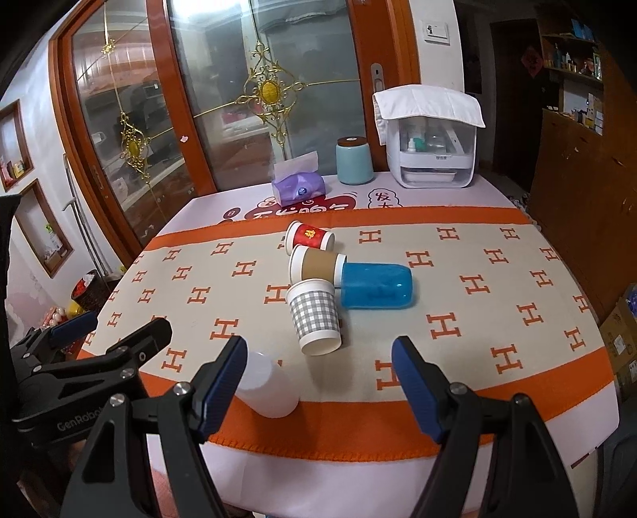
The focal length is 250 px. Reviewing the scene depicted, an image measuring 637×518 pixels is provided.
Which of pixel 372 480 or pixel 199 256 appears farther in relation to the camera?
pixel 199 256

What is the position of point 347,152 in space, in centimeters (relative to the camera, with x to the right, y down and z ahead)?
(7.9, -34.4, 62.8)

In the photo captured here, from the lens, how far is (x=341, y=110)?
0.664 metres

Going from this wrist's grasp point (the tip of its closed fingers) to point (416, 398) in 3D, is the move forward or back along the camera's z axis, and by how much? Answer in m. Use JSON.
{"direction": "back", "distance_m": 0.043}

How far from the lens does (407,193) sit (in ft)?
2.014

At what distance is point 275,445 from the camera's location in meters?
0.233

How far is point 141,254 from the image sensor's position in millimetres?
623

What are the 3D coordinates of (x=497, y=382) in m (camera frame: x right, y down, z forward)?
(0.235, 0.142, 0.234)

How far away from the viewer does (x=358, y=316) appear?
0.357 m

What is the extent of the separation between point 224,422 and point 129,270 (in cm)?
58.5

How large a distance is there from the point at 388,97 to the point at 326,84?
257mm

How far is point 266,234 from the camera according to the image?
558mm

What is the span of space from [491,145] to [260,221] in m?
3.387

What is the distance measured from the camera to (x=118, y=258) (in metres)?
1.122

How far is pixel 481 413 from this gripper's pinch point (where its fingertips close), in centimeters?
8.9

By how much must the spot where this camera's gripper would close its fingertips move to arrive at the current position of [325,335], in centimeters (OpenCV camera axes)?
(0.6, 3.6, 15.6)

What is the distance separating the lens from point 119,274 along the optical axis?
1182 mm

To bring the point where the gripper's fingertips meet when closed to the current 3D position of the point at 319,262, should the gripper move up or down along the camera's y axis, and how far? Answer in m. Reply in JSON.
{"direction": "up", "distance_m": 0.054}

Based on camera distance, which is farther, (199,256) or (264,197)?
(264,197)

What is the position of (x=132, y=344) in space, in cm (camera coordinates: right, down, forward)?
(-10.1, 3.8, 9.9)

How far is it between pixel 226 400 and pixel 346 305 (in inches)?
10.86

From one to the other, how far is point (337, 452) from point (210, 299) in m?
0.345

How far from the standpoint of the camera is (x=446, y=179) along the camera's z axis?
60.0cm

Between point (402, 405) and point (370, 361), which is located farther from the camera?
point (370, 361)

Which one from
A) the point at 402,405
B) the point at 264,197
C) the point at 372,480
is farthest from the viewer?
the point at 264,197

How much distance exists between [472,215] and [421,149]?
0.221 meters

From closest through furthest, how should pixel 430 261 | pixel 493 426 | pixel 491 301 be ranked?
pixel 493 426 → pixel 491 301 → pixel 430 261
